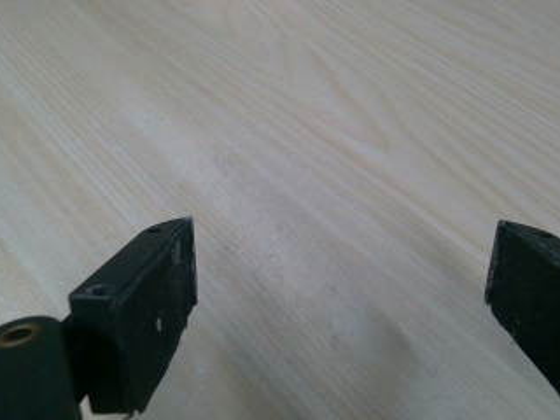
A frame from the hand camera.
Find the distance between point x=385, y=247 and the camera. about 13.4 cm
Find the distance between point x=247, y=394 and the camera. about 10.9 cm
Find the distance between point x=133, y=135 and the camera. about 15.0 cm
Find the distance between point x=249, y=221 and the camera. about 13.6 cm
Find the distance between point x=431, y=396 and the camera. about 11.1 cm
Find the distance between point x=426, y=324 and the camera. about 12.1 cm
